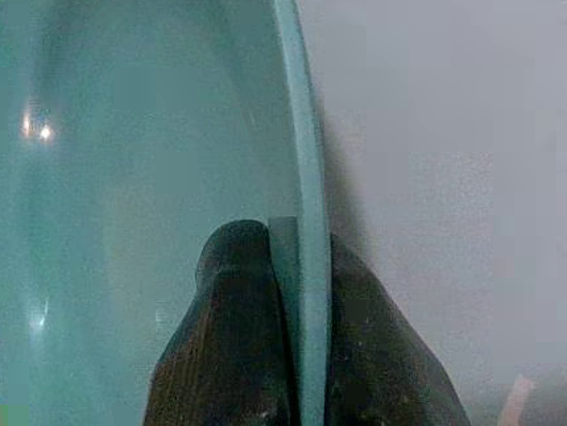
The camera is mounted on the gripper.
Question: What's the depth of the surface at (125, 277) in this frame? Tell me briefly.
Answer: Roughly 161 mm from the viewpoint.

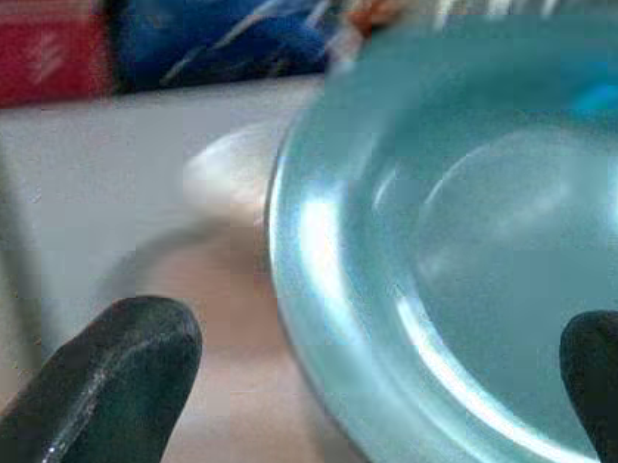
Question: What's the depth of the surface at (575, 245) in this frame? Tell me briefly.
Answer: Roughly 181 mm from the viewpoint.

